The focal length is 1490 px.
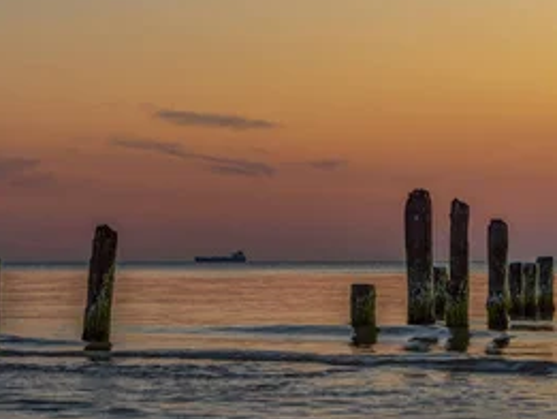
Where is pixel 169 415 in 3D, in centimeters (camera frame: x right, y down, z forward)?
(-131, 247, 1780)

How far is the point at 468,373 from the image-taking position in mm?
23773

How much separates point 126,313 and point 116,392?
30.0 metres

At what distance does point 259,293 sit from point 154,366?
44432 mm

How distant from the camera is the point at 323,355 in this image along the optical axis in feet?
92.7

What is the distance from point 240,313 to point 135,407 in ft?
99.5

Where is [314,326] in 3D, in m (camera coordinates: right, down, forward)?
(0.97, 3.11, 39.74)

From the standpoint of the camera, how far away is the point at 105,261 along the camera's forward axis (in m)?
33.4

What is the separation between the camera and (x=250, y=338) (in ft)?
116

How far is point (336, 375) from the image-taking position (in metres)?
23.8

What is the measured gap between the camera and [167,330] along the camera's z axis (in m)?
39.6

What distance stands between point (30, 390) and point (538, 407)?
755cm

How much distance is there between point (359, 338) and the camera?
33933 mm

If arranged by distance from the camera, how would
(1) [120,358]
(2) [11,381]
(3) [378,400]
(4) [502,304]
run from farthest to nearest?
(4) [502,304]
(1) [120,358]
(2) [11,381]
(3) [378,400]

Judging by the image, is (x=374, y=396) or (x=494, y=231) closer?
(x=374, y=396)

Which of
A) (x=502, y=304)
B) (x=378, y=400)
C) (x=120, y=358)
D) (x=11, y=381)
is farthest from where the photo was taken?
(x=502, y=304)

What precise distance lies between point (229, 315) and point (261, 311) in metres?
3.16

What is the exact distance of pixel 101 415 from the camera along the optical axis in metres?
17.7

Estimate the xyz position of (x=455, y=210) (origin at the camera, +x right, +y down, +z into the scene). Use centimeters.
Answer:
(464, 3, 3904)

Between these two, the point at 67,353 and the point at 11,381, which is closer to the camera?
the point at 11,381

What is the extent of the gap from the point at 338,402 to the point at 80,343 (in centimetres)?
1585

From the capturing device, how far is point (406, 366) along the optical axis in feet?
82.8

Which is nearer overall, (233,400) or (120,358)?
(233,400)
